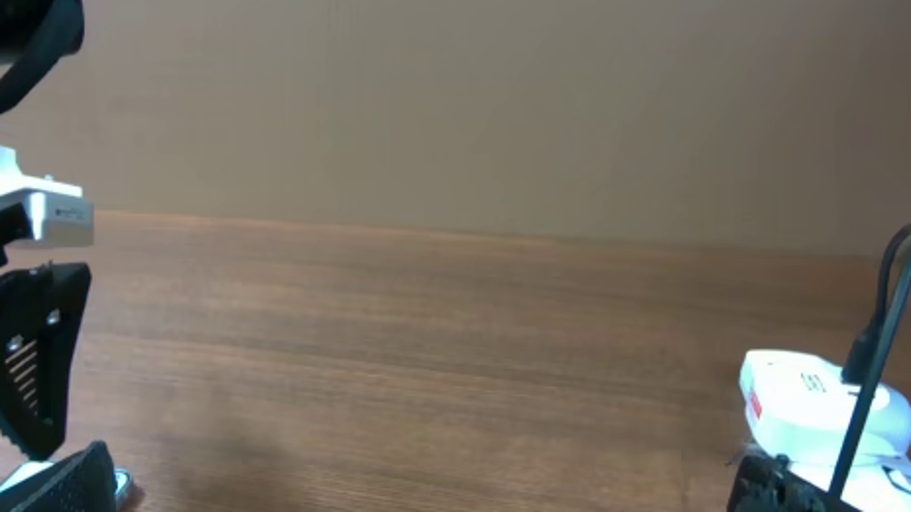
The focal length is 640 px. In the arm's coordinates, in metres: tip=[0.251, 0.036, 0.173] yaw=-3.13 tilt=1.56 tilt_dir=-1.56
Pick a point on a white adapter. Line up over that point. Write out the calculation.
White adapter: at (798, 397)
Where the gripper would land: below the picture
Offset right in the picture ~ 0.185 m
Offset up in the picture ~ 0.186 m
Picture right, in the arm's axes = (cos(yaw), sin(yaw)) = (cos(-3.13), sin(-3.13)) = (-1.000, -0.012)
Picture up, in the arm's axes = (-sin(yaw), cos(yaw)) = (0.012, -1.000)
Move = offset right * picture right + offset up * picture up = 0.185 * (-1.000, -0.012) + 0.186 * (0.012, -1.000) = (-0.183, -0.188) m
Goal = tip + move = (0.251, 0.036) + (-0.183, -0.188) = (0.068, -0.152) m
Distance to move = sqrt((-0.183)**2 + (-0.188)**2) = 0.262 m
Lined up before moving (within 0.02 m)? 0.262 >= 0.02, so no
